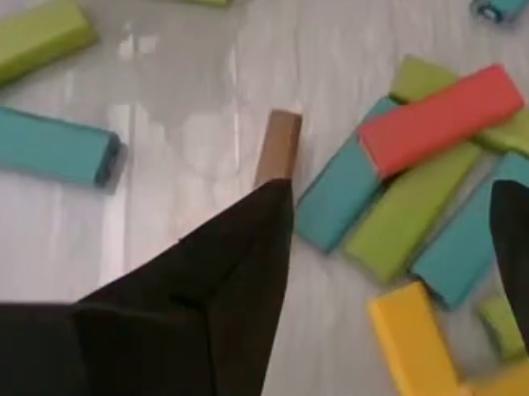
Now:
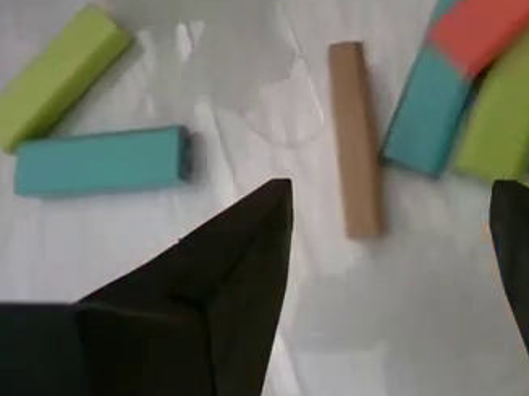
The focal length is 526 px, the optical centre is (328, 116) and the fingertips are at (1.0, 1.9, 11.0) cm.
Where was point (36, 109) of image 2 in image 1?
out of view
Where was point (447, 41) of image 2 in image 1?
[372, 140]
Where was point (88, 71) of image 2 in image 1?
[43, 53]
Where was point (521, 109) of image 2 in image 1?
[415, 218]
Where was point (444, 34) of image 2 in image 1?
[372, 134]
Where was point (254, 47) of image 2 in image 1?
[204, 85]
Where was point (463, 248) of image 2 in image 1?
[329, 321]
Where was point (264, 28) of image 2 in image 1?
[219, 72]
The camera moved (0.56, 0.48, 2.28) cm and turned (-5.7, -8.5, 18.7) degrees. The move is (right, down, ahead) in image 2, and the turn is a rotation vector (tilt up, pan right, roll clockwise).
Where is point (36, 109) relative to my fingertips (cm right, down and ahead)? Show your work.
In image 1: out of view, so can't triangulate
Estimated depth: about 23.3 cm
Right of the camera: about -13.1 cm
Down from the camera: about -0.3 cm
From the fingertips = (right, down, depth) - fingertips = (-13.1, -0.3, 23.3) - (1.0, 1.9, 11.0) = (-14.1, -2.2, 12.3) cm
Would closing now pinch that exact spot? no
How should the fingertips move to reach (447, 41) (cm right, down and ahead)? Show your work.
In image 1: (372, 140)
Lens distortion: small
Corrected for the turn = (372, 140) rotated by (5.7, 8.5, -18.7) degrees = (448, 60)
Shift in y = 60 - 41 = 19 px
Pixels from centre = 60 - 116 = -56 px
Depth = (focal length * move down - pixels from centre * move ahead) / shift = (526 * 0.48 - (-56) * 2.28) / 19 = (252.48 - (-127.68)) / 19 = 380.16 / 19 = 20.0 cm
Right of the camera = (x - centre x) * depth / focal length = (447 - 328) * 20.0 / 526 = 4.5 cm
Down from the camera = (y - centre y) * depth / focal length = (41 - 116) * 20.0 / 526 = -2.9 cm
From the fingertips = (right, down, depth) - fingertips = (4.5, -2.9, 20.0) - (1.0, 1.9, 11.0) = (3.5, -4.8, 9.0) cm
Would closing now pinch that exact spot? no
